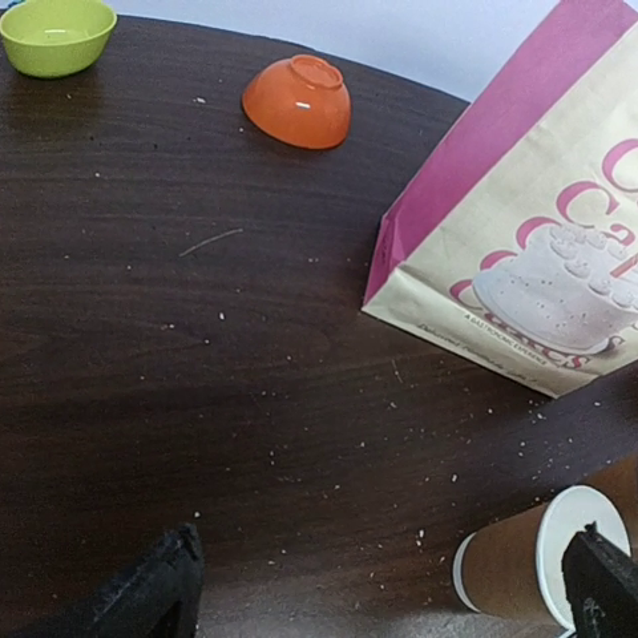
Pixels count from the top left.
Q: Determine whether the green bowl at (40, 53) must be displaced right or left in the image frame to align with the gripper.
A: Right.
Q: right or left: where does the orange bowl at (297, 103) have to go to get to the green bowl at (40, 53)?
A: Left.
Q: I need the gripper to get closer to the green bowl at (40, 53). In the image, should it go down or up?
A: Up.
